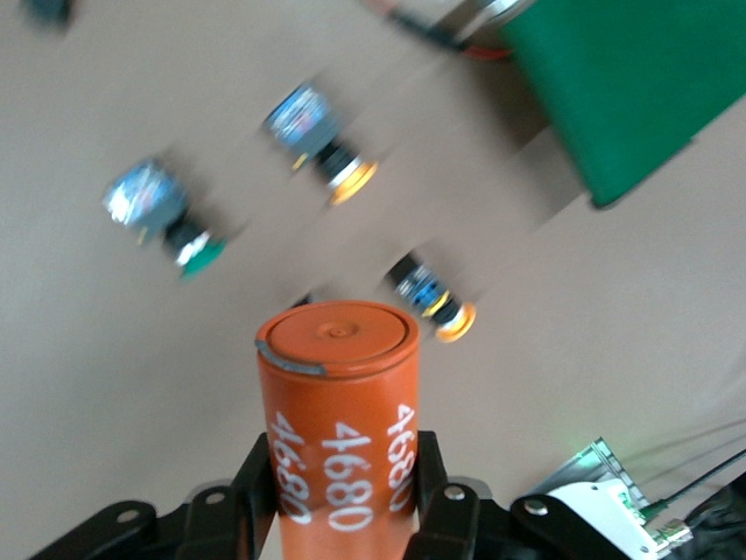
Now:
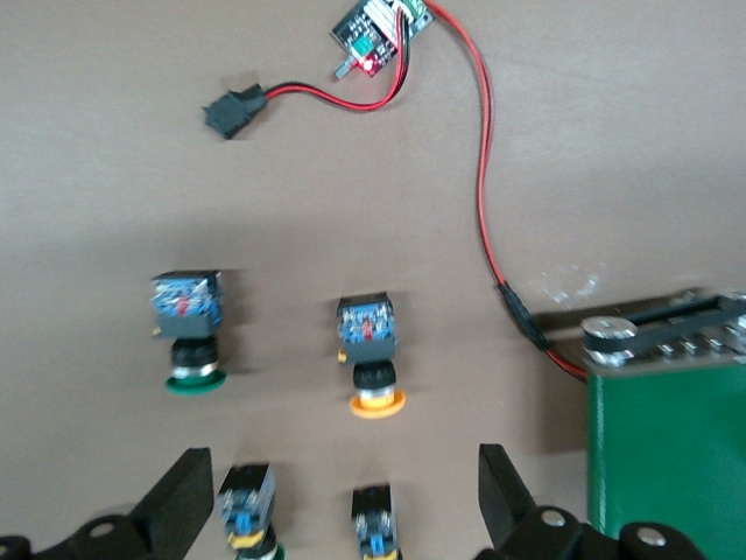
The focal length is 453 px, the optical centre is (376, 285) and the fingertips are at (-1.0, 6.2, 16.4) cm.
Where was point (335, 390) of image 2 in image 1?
[317, 200]
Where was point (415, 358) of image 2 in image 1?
[364, 129]
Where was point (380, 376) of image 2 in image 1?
[341, 154]
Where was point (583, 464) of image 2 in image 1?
[554, 137]
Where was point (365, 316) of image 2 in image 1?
[293, 109]
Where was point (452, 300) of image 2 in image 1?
[361, 55]
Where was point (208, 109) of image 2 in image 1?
out of view
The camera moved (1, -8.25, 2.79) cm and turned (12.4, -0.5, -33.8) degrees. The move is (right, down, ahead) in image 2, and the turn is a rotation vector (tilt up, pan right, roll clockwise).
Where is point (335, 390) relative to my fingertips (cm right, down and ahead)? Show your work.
Match in image 1: (317, 200)
Lens distortion: small
Corrected for the turn = (317, 200) rotated by (-12.4, 0.5, 33.8) degrees = (350, 277)
Parallax in y = 277 − 390 = -113 px
Pixels from centre = 277 − 285 = -8 px
Depth = (focal length × move down − pixels from centre × move ahead) / parallax = (453 × (-8.25) − (-8) × 2.79) / (-113) = (-3737.25 − (-22.32)) / (-113) = -3714.93 / (-113) = 32.9 cm
Right of the camera = (x − centre x) × depth / focal length = (335 − 376) × 32.9 / 453 = -3.0 cm
Down from the camera = (y − centre y) × depth / focal length = (390 − 285) × 32.9 / 453 = 7.6 cm
From the fingertips = (right, down, depth) − fingertips = (-3.0, 7.6, 32.9) − (-1.0, 6.2, 16.4) = (-2.0, 1.4, 16.5) cm
Would the fingertips close on that exact spot? no
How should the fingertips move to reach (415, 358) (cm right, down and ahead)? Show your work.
Match in image 1: (364, 129)
Lens distortion: small
Corrected for the turn = (364, 129) rotated by (-12.4, 0.5, 33.8) degrees = (426, 247)
Parallax in y = 247 − 358 = -111 px
Pixels from centre = 247 − 285 = -38 px
Depth = (focal length × move down − pixels from centre × move ahead) / parallax = (453 × (-8.25) − (-38) × 2.79) / (-111) = (-3737.25 − (-106.02)) / (-111) = -3631.23 / (-111) = 32.7 cm
Right of the camera = (x − centre x) × depth / focal length = (415 − 376) × 32.7 / 453 = 2.8 cm
Down from the camera = (y − centre y) × depth / focal length = (358 − 285) × 32.7 / 453 = 5.3 cm
From the fingertips = (right, down, depth) − fingertips = (2.8, 5.3, 32.7) − (-1.0, 6.2, 16.4) = (3.8, -0.9, 16.3) cm
Would the fingertips close on that exact spot? no
